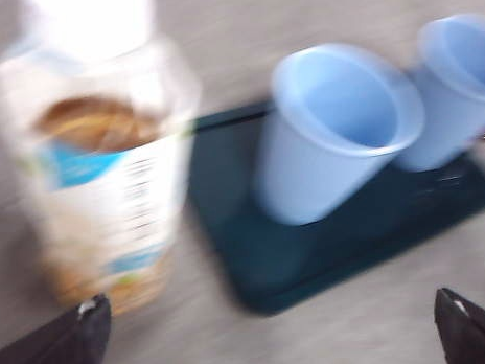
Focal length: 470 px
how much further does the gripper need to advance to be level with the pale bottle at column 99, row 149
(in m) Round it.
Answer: About 0.04 m along the axis.
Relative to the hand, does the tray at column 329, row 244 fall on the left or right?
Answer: The answer is right.
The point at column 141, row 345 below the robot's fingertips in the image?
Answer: Yes.
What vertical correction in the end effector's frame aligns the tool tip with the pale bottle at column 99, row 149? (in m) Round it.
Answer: Move the gripper 0.03 m up.
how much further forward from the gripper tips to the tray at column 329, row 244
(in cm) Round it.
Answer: Around 21 cm to go.
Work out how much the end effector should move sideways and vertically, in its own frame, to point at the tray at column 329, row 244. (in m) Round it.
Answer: The gripper should go 0.04 m right and 0.09 m down.
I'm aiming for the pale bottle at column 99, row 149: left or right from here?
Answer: The answer is left.
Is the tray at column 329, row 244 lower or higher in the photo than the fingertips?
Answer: The tray at column 329, row 244 is higher in the photo.
